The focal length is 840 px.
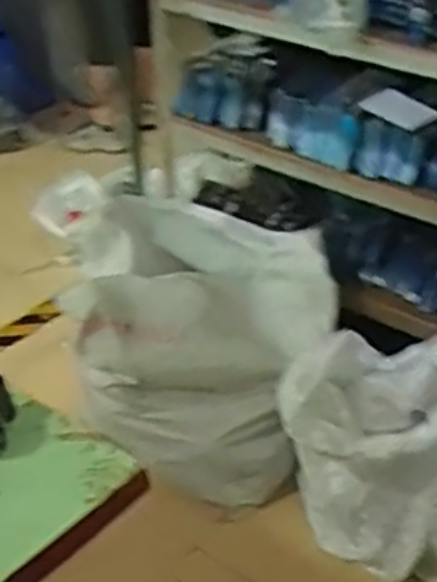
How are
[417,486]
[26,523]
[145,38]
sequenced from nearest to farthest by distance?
[26,523], [417,486], [145,38]

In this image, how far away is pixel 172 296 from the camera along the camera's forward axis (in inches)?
74.50

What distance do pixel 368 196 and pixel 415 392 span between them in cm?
41.8

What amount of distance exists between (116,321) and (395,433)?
0.656 metres

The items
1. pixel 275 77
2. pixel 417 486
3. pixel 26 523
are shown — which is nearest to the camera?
pixel 26 523

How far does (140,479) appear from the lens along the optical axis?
1077 millimetres

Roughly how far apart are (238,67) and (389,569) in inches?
45.77

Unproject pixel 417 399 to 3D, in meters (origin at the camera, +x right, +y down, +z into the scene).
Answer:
(0.412, 0.225, 1.705)

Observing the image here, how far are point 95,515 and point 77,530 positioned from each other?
2.8cm

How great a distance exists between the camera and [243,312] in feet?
6.420

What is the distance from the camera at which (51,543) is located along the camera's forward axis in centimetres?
100.5

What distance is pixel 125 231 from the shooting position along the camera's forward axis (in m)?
2.019

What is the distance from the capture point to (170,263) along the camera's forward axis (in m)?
2.080

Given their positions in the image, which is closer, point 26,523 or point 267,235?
point 26,523

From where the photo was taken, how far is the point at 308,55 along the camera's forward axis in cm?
188.4

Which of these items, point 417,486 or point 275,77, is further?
point 275,77

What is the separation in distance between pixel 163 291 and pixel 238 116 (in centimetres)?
45.8

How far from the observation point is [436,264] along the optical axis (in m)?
2.108

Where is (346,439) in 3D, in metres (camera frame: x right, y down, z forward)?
(0.272, 0.316, 1.760)

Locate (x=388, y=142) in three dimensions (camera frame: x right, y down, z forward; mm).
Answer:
(353, -304, 1766)

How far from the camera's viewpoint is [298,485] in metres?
1.924

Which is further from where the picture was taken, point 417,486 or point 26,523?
point 417,486

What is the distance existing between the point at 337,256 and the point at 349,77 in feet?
1.521
